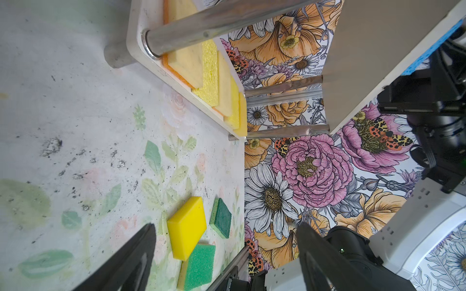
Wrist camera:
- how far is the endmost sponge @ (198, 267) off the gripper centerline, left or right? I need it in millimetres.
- Left: 60 mm.
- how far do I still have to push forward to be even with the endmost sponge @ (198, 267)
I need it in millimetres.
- 125 mm.
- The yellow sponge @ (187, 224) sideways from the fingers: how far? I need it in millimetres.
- Left: 74 mm.
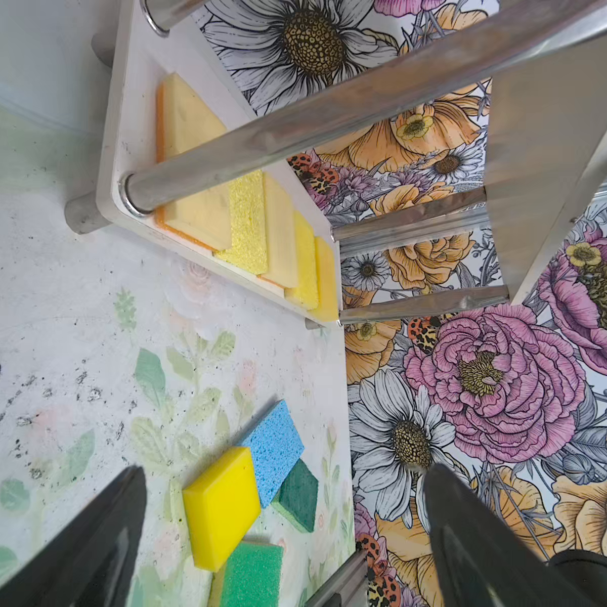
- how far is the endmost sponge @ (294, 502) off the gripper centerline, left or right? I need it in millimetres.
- Right: 8 mm.
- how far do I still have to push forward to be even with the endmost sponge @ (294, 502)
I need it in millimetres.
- 238 mm.
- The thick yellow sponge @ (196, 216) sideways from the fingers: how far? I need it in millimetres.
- Left: 70 mm.
